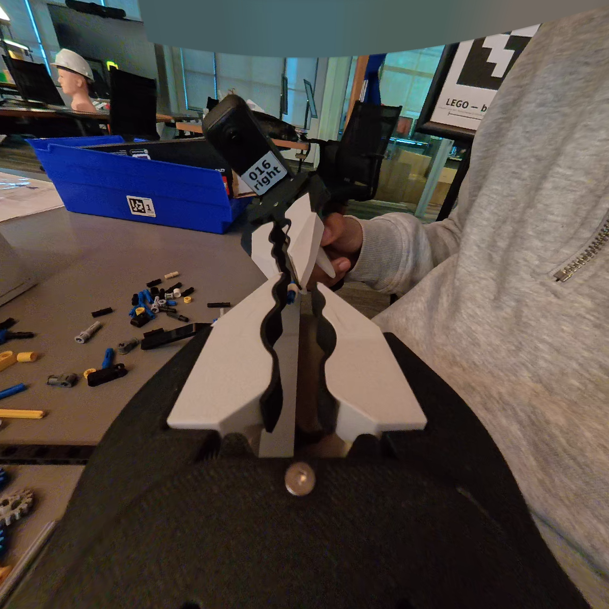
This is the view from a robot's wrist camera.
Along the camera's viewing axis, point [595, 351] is 12 cm out.
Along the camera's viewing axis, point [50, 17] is 441 cm out.
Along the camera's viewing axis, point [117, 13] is 411 cm out.
